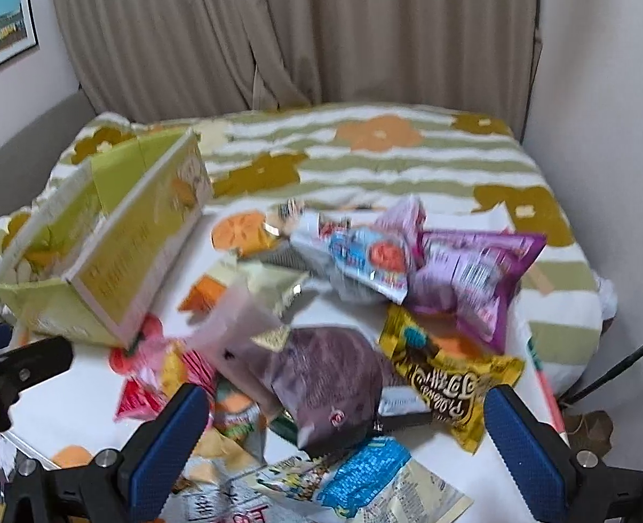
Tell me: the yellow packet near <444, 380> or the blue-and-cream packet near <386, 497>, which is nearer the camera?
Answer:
blue-and-cream packet
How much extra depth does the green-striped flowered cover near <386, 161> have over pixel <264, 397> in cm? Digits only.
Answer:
62.4
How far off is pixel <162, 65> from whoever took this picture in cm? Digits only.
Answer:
124.4
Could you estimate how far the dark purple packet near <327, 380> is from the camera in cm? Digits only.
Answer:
17.8
